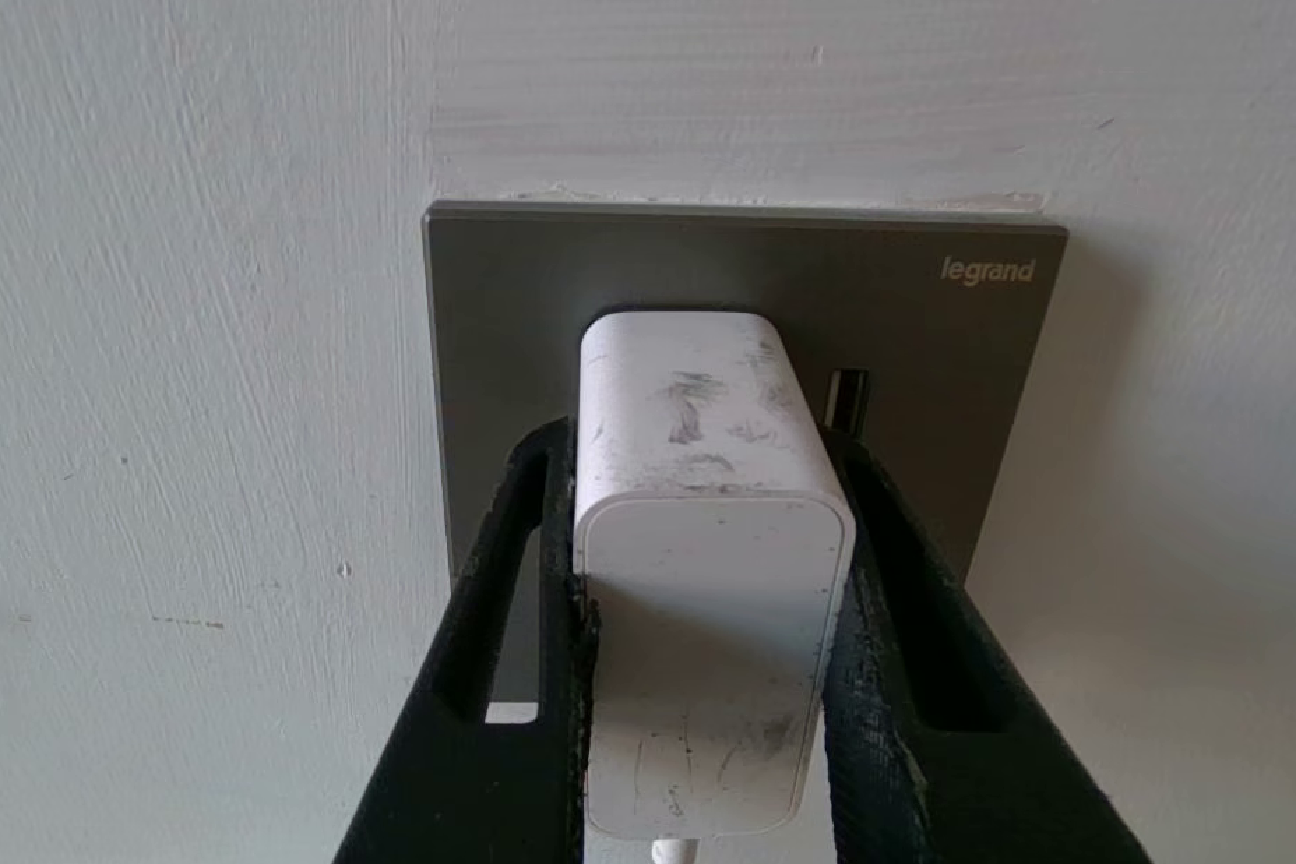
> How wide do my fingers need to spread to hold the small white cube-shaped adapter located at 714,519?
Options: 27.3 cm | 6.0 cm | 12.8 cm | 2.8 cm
2.8 cm
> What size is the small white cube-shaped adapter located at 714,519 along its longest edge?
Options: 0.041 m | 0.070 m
0.070 m
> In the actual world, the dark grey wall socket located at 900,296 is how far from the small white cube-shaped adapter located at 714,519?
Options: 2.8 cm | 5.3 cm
5.3 cm
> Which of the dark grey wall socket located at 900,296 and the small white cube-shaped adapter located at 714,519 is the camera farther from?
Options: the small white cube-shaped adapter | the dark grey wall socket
the dark grey wall socket
